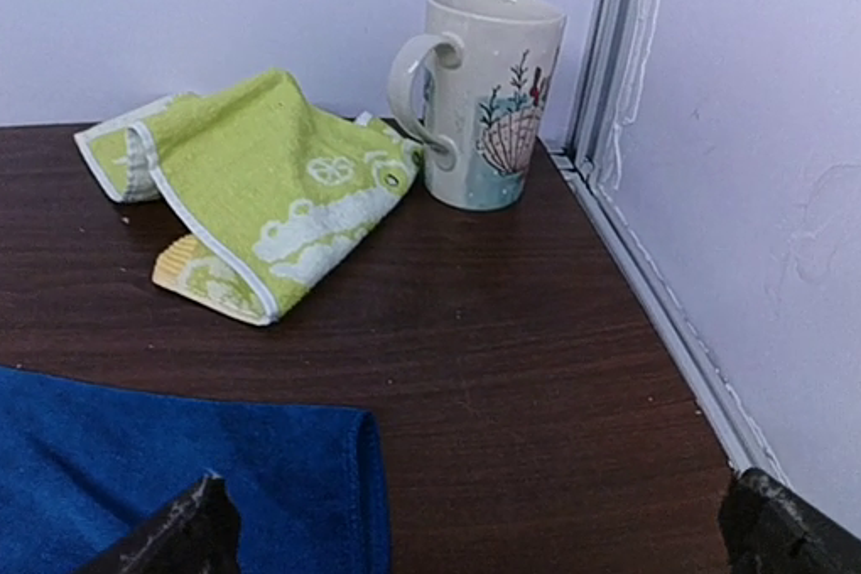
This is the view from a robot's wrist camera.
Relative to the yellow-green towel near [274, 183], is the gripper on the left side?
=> no
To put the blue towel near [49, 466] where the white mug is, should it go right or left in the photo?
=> right
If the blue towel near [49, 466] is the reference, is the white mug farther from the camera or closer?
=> farther
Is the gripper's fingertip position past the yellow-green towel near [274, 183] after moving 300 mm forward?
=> yes
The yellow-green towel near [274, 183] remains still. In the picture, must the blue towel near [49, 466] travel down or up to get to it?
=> up
